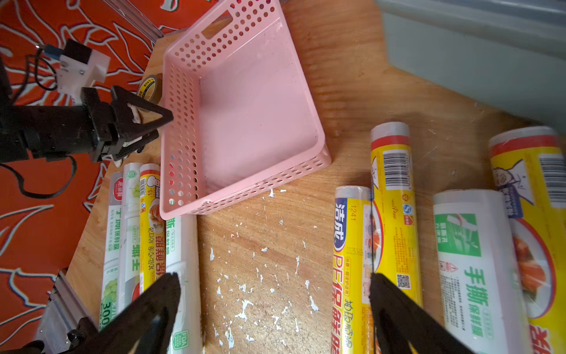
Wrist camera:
In the approach direction, what's the distance between the fingertips and the yellow plastic wrap roll located at (353, 260) in cm? Use a full sentence. Ignoring sideways offset, the yellow plastic wrap roll located at (353, 260) is ahead of the fingertips along the gripper's pointing direction by 8.5 cm.
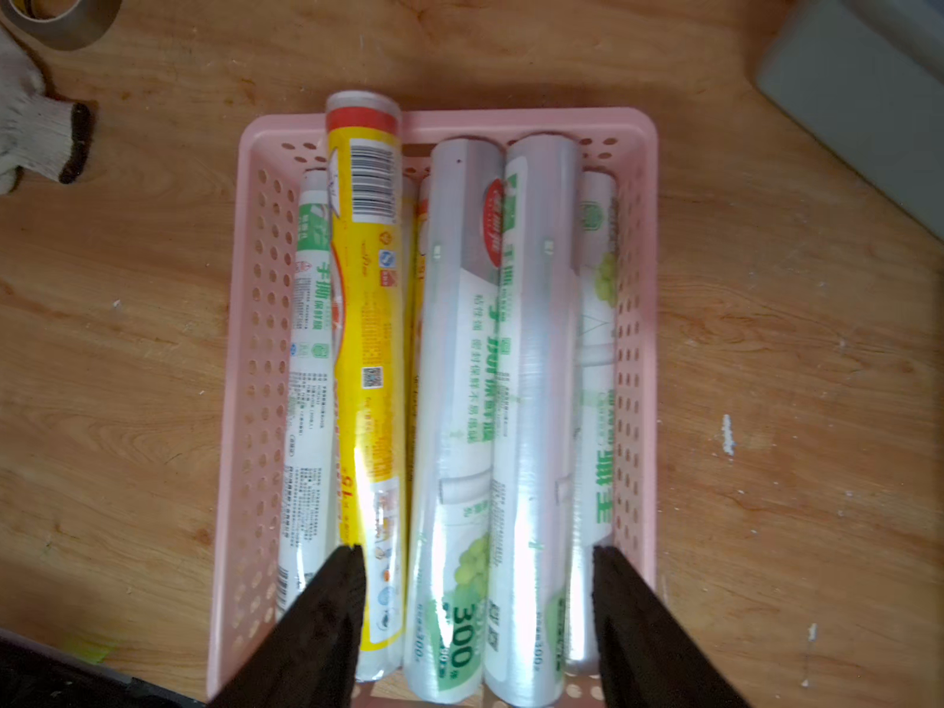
In the approach direction, what's the distance between the fingertips and the yellow roll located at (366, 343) in cm? Use a full sentence. Ignoring sideways offset, the yellow roll is ahead of the fingertips along the gripper's pointing direction by 14.3 cm.
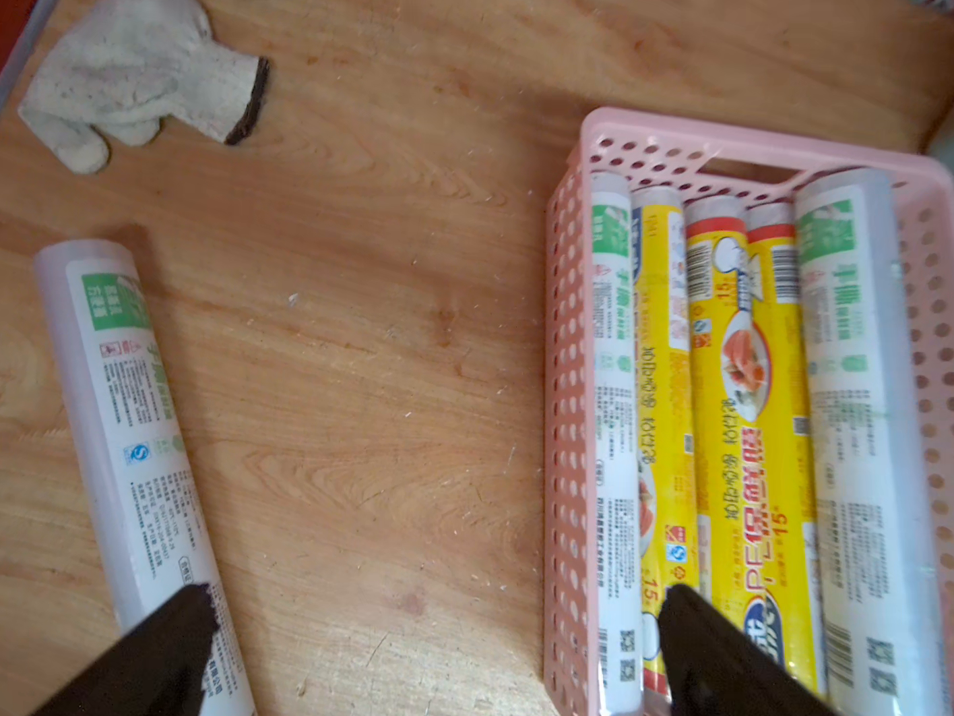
In the approach direction, what's the distance between the fingertips and the pink basket located at (566, 448) in cm? Use a full sentence. Ignoring sideways offset, the pink basket located at (566, 448) is ahead of the fingertips along the gripper's pointing direction by 15.4 cm.
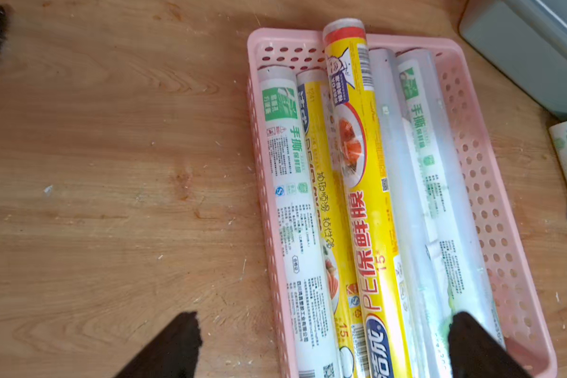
In the approach direction, what's the distance between the fingertips and the yellow roll in cm? Use a full sentence. Ignoring sideways offset, the yellow roll is ahead of the fingertips along the gripper's pointing direction by 15.2 cm.
